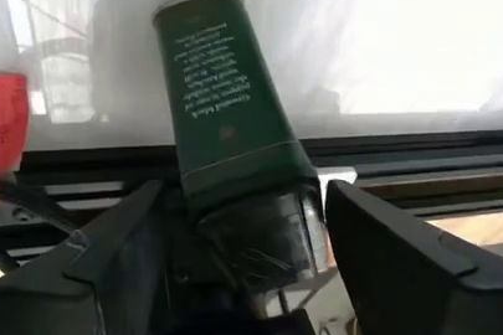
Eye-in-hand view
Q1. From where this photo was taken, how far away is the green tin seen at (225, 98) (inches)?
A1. 4.0in.

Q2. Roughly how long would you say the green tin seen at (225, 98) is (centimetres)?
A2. 9.2cm.

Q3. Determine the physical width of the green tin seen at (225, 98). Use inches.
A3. 1.1in.

